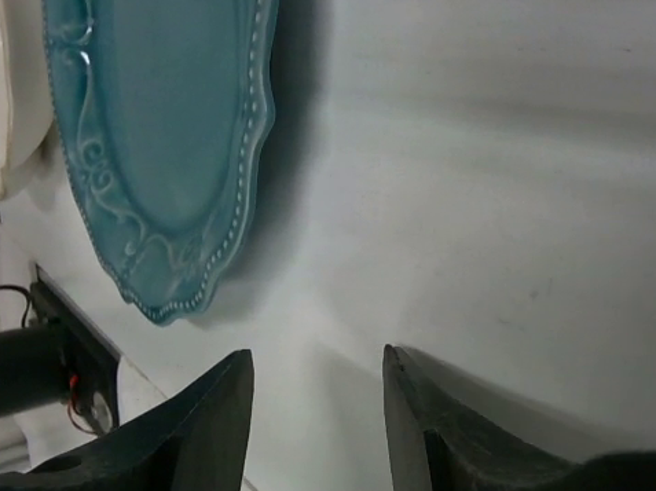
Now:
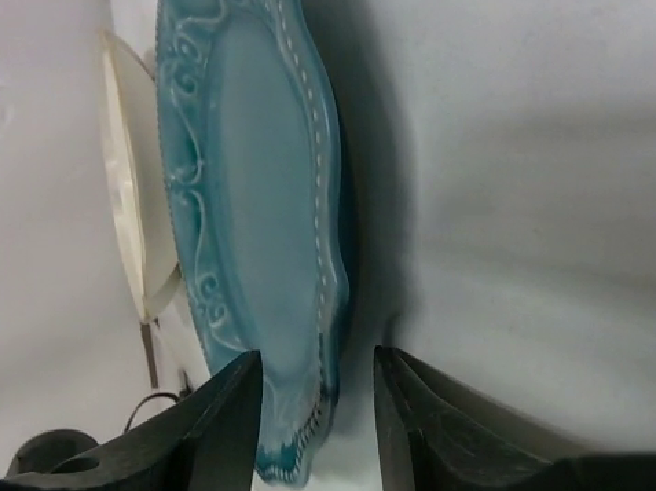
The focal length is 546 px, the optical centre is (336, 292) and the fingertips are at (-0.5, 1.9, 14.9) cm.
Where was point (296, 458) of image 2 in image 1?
[199, 288]
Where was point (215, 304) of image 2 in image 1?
[99, 171]
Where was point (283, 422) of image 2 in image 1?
[183, 263]
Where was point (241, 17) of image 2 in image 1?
out of view
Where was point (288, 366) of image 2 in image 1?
[184, 217]
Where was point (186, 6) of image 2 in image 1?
out of view
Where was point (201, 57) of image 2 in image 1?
out of view
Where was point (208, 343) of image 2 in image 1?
[90, 208]
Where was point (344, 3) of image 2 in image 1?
out of view
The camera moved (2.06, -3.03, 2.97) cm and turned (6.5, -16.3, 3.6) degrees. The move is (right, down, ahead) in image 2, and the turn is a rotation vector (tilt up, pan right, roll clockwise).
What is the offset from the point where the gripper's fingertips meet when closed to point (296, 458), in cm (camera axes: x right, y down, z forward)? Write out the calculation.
Match in image 1: (199, 288)
Lens distortion: small
With the camera's turn undone = (199, 288) rotated by (-6.5, 16.3, -3.6) degrees = (359, 353)
Shift in y = 353 - 458 = -105 px
Pixels from centre = 353 - 292 = 61 px
Depth = (focal length × move down - pixels from centre × move ahead) / shift = (546 × (-3.03) - 61 × 2.97) / (-105) = (-1654.38 - 181.17) / (-105) = -1835.55 / (-105) = 17.5 cm
Right of the camera = (x - centre x) × depth / focal length = (296 - 336) × 17.5 / 546 = -1.3 cm
Down from the camera = (y - centre y) × depth / focal length = (458 - 292) × 17.5 / 546 = 5.3 cm
From the fingertips = (right, down, depth) - fingertips = (-1.3, 5.3, 17.5) - (-0.5, 1.9, 14.9) = (-0.8, 3.4, 2.6) cm
Between the fingers? no
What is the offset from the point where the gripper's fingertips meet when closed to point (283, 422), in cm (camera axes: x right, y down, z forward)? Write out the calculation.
Match in image 1: (183, 263)
Lens distortion: small
With the camera's turn undone = (183, 263) rotated by (-6.5, 16.3, -3.6) degrees = (343, 330)
Shift in y = 330 - 422 = -92 px
Pixels from centre = 330 - 292 = 38 px
Depth = (focal length × move down - pixels from centre × move ahead) / shift = (546 × (-3.03) - 38 × 2.97) / (-92) = (-1654.38 - 112.86) / (-92) = -1767.24 / (-92) = 19.2 cm
Right of the camera = (x - centre x) × depth / focal length = (283 - 336) × 19.2 / 546 = -1.9 cm
Down from the camera = (y - centre y) × depth / focal length = (422 - 292) × 19.2 / 546 = 4.6 cm
From the fingertips = (right, down, depth) - fingertips = (-1.9, 4.6, 19.2) - (-0.5, 1.9, 14.9) = (-1.4, 2.7, 4.3) cm
Between the fingers? no
